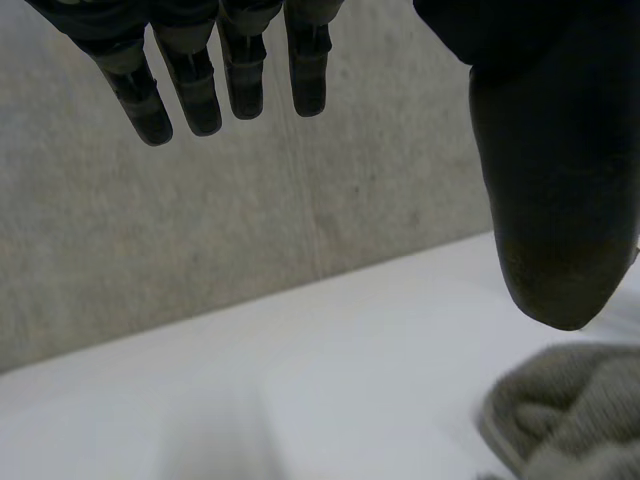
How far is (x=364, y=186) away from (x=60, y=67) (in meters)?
0.507

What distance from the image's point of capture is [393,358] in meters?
0.487

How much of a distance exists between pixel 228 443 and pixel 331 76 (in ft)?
1.885

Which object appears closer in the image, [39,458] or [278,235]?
[39,458]

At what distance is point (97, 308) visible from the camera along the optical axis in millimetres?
633

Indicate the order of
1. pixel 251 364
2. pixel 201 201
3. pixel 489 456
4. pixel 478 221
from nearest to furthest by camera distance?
1. pixel 489 456
2. pixel 251 364
3. pixel 201 201
4. pixel 478 221

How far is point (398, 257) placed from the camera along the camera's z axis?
78.7 centimetres

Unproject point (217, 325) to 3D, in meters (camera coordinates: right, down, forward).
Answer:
(-0.166, 0.132, 0.628)

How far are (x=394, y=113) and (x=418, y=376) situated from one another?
47.9cm

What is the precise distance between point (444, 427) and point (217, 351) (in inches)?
12.52

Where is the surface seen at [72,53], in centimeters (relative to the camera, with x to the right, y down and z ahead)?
(-35.1, -26.9, 55.0)

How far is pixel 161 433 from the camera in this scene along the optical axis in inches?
16.03

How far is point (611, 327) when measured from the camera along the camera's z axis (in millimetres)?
525

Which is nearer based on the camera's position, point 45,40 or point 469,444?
point 469,444

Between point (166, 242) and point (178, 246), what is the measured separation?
0.065 feet

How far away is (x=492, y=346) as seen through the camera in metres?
0.490

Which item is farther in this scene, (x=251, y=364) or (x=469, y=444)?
(x=251, y=364)

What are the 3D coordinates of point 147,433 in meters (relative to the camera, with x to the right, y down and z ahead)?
(-0.182, 0.200, 0.409)

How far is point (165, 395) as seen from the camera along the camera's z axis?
0.469 meters

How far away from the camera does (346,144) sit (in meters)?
0.708

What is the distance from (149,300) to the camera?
0.656 meters

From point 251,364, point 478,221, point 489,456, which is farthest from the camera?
point 478,221

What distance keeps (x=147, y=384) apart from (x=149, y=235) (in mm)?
244
